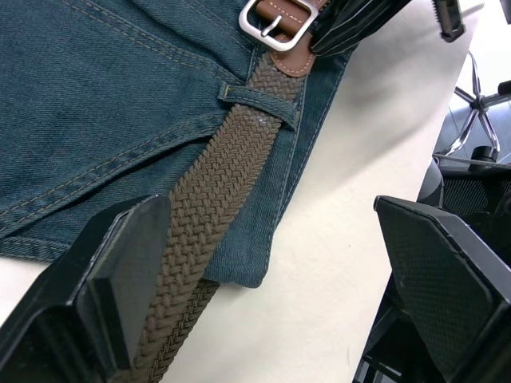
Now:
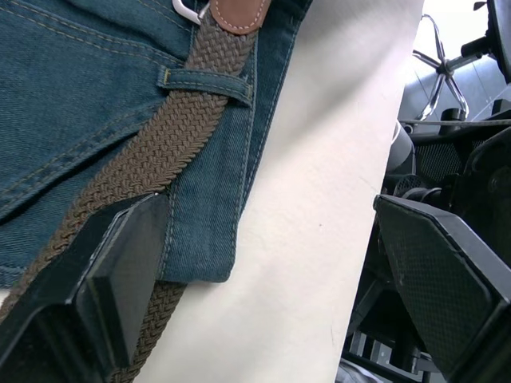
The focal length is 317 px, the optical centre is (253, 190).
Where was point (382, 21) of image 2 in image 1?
[429, 57]
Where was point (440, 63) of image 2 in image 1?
[475, 98]
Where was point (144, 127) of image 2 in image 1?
[213, 137]
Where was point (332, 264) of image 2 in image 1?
[356, 285]
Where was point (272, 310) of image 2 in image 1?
[294, 322]
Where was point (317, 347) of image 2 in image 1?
[332, 364]
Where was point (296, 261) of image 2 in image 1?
[322, 277]
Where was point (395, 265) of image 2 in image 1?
on the gripper
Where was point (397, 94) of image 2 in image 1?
[435, 129]
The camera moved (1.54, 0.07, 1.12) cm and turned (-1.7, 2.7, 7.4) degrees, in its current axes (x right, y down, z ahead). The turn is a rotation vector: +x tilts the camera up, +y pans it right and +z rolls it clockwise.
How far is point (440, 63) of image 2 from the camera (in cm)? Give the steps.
In image 1: (475, 98)
Lens distortion: small
Without the rotation = (475, 98) rotated by (1.7, -2.7, -7.4) degrees = (442, 64)
Disparity in x = 442 - 440 = 2 px, too small to triangulate
Depth by eye ~ 116.5 cm
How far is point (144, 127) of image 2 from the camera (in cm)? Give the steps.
In image 1: (213, 137)
Lens distortion: small
Without the rotation = (213, 137) rotated by (1.7, -2.7, -7.4) degrees = (190, 134)
Disparity in x = 190 - 144 = 46 px
Pixels from centre = 190 - 253 = -63 px
Depth = (focal length * move right - pixels from centre * move ahead) / disparity = (317 * 1.54 - (-63) * 1.12) / 46 = (488.18 - (-70.56)) / 46 = 558.74 / 46 = 12.1 cm
